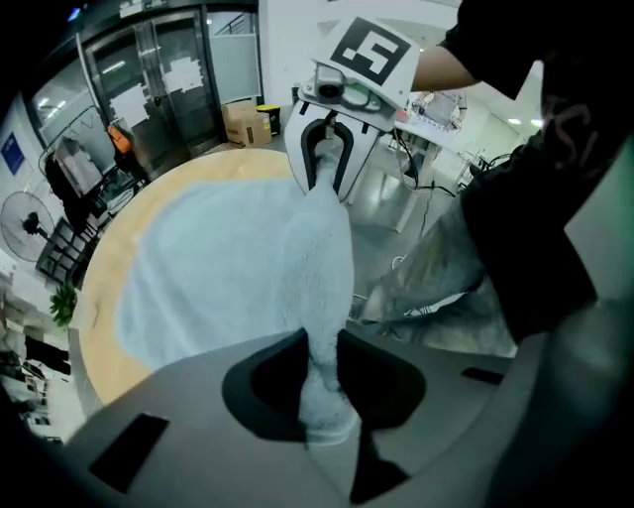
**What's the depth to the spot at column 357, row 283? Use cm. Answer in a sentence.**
The z-distance from the camera to the spot at column 357, row 283 is 93.5 centimeters.

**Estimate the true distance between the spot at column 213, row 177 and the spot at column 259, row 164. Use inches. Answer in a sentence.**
The distance of the spot at column 213, row 177 from the spot at column 259, row 164 is about 4.1 inches.

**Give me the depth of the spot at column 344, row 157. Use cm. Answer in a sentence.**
The spot at column 344, row 157 lies at roughly 14.6 centimeters from the camera.

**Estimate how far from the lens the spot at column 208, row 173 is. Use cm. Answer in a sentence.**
Relative to the camera, the spot at column 208, row 173 sits at a depth of 27.4 centimeters.

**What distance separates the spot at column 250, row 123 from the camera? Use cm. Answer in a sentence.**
The depth of the spot at column 250, row 123 is 162.5 centimeters.

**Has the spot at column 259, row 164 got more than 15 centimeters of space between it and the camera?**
yes

